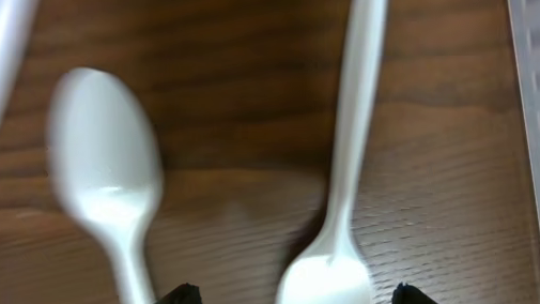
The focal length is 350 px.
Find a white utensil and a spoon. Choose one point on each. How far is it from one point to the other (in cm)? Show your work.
White utensil: at (1, 17), depth ≈ 12.1 cm
Spoon: at (105, 168), depth ≈ 13.0 cm
Difference in the image plane ≈ 6.2 cm
Depth difference = 13.0 − 12.1 = 0.9 cm
Distance = √(difference in the image plane² + depth difference²) = √(6.2² + 0.9²) = 6.3 cm
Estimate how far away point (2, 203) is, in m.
0.137
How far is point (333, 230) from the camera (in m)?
0.139
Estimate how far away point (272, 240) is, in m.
0.140
